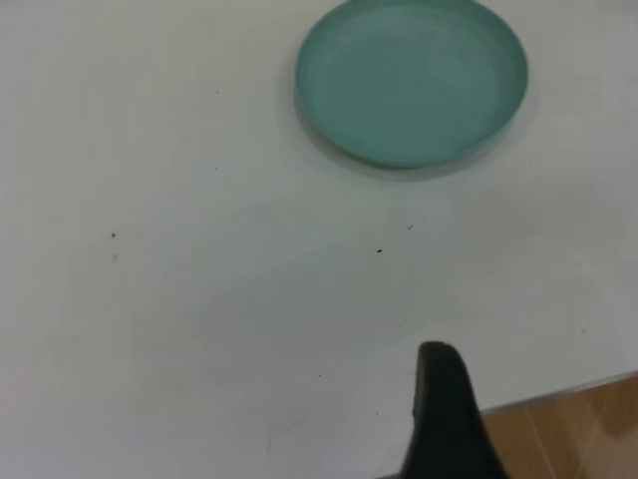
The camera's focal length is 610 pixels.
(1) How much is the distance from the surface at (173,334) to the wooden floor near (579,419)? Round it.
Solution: They're about 29 cm apart.
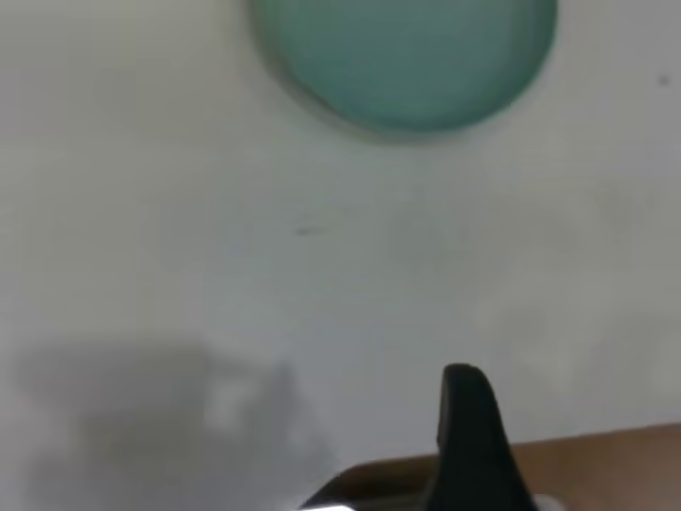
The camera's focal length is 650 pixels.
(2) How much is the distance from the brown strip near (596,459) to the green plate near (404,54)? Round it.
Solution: They're about 29 cm apart.
